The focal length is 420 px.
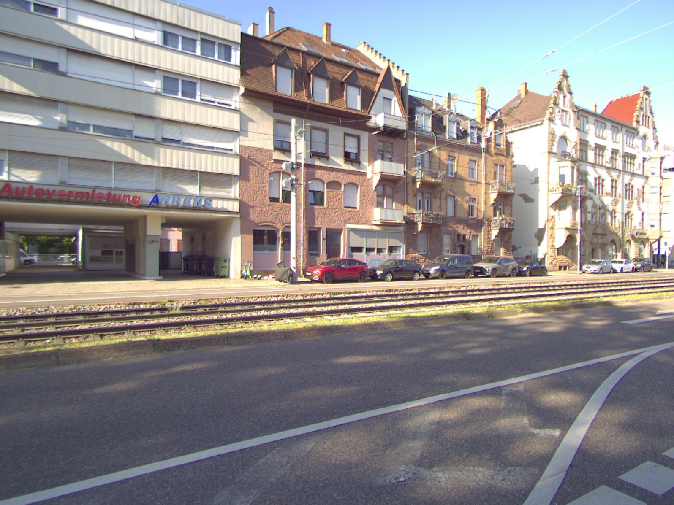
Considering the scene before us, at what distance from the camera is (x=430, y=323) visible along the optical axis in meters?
8.82

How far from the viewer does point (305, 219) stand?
2976 cm

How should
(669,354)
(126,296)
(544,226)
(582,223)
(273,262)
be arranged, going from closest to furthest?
1. (669,354)
2. (126,296)
3. (273,262)
4. (544,226)
5. (582,223)

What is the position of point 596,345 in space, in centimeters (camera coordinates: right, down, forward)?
(431, 150, 715)

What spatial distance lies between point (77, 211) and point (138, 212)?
3.60 metres

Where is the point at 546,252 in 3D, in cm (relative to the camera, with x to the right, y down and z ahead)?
(2302, 0, 4705)

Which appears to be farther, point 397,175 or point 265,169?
point 397,175

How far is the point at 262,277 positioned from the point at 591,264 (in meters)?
36.0

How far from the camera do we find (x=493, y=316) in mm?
10098

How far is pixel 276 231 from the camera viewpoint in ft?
94.4

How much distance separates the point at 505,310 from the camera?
421 inches

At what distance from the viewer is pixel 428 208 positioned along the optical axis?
3544cm

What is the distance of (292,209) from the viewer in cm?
2530

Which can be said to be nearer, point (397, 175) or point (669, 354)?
point (669, 354)

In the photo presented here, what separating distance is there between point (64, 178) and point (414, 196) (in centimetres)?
2812

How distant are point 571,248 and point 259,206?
39.5m

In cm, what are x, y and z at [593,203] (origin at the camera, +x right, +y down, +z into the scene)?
(3184, -590, 5352)

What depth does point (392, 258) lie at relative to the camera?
29854 millimetres

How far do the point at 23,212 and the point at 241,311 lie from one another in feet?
75.8

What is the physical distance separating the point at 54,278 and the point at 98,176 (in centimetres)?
605

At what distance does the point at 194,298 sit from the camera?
1395 cm

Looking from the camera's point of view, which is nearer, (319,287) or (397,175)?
(319,287)

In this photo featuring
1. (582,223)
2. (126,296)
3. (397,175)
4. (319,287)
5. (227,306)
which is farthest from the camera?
(582,223)
